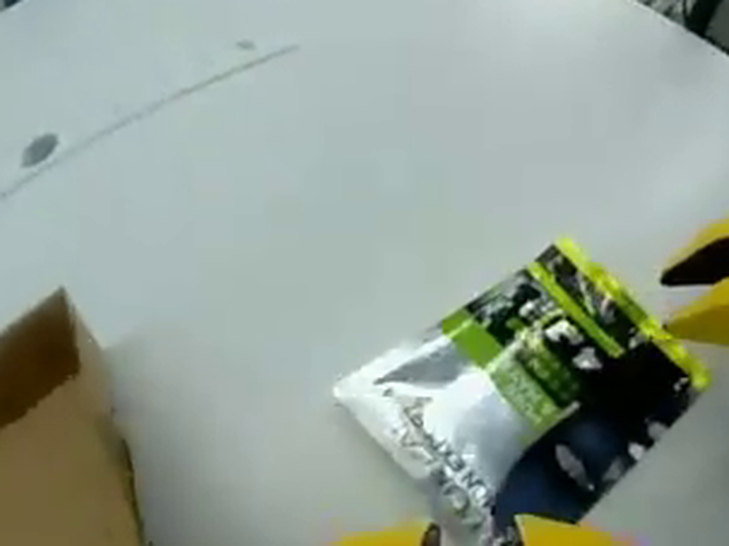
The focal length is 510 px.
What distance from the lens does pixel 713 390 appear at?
223 mm

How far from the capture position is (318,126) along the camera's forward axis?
1.181 feet

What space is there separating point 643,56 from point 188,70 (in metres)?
0.45

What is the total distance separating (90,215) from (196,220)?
0.09m

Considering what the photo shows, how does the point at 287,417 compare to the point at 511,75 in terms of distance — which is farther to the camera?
the point at 511,75

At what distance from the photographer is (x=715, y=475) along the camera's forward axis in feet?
0.64

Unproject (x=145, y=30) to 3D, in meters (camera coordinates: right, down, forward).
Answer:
(-0.260, -0.269, 0.490)

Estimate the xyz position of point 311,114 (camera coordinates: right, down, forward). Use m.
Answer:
(-0.043, -0.118, 0.369)

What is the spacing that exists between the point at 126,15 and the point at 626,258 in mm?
612

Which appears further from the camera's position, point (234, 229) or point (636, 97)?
point (636, 97)

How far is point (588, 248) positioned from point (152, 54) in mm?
443

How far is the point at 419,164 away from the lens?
331 millimetres

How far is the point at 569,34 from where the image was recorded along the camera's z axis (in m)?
0.46

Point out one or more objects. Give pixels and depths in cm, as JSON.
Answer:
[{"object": "white tabletop", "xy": [289, 133], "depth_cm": 35.6}, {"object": "flat packet", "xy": [530, 386], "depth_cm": 23.3}]

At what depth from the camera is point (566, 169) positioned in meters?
0.33

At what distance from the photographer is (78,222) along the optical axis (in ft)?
1.04

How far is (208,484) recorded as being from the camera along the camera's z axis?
21.4 centimetres

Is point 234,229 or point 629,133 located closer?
point 234,229
